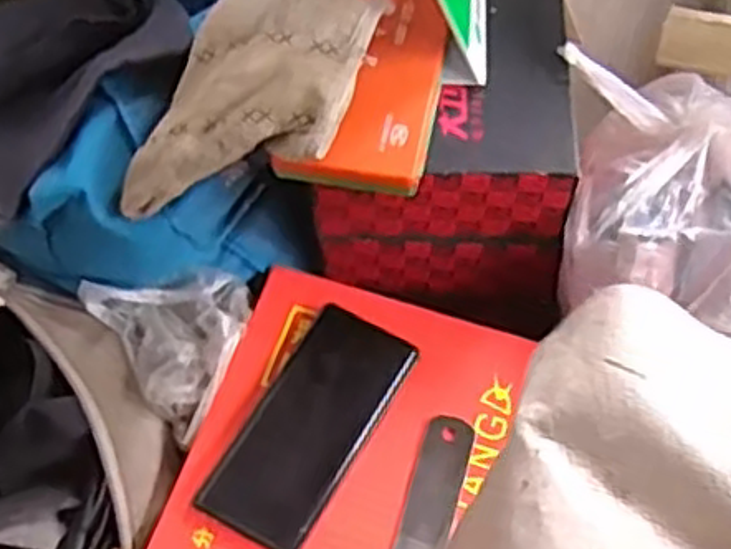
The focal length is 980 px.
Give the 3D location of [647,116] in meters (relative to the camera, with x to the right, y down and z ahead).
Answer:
(0.187, -0.104, 0.642)

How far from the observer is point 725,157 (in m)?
0.61

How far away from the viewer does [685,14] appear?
73.8 cm

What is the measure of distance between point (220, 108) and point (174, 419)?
203mm

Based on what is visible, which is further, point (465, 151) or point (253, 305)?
point (253, 305)

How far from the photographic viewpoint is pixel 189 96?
0.59 m

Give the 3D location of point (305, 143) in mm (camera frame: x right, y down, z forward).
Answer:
(-32, -72, 548)

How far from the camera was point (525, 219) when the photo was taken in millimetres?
633

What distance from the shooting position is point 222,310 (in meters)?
0.66

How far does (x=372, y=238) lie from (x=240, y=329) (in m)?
0.10

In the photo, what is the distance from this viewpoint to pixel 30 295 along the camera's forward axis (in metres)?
0.65

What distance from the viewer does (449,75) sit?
1.998 feet

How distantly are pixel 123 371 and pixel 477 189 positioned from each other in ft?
0.83

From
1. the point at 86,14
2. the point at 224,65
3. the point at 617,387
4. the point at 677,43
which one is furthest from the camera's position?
the point at 677,43

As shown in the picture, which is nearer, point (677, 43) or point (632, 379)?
point (632, 379)

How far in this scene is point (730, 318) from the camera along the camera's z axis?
59.0 cm

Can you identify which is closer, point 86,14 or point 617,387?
point 617,387

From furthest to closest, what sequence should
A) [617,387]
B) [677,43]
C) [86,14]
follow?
[677,43] → [86,14] → [617,387]

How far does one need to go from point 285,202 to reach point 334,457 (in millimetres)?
178

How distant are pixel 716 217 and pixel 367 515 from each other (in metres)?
0.28

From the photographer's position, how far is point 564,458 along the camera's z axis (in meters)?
0.32

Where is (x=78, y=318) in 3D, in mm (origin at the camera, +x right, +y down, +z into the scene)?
(-185, 29, 662)

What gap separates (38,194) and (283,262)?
16.7 cm
